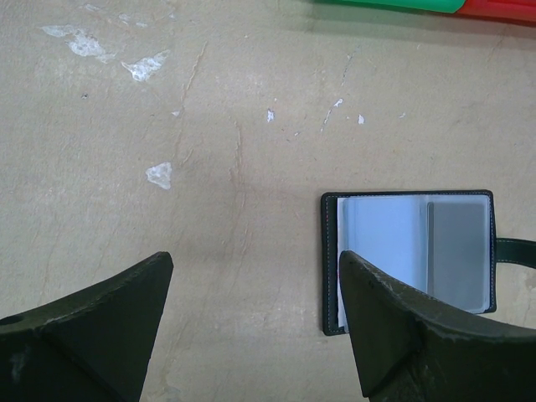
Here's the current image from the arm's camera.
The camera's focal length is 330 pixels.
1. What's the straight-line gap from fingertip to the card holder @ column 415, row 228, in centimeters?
The Euclidean distance from the gripper fingertips to the card holder is 15.4 cm.
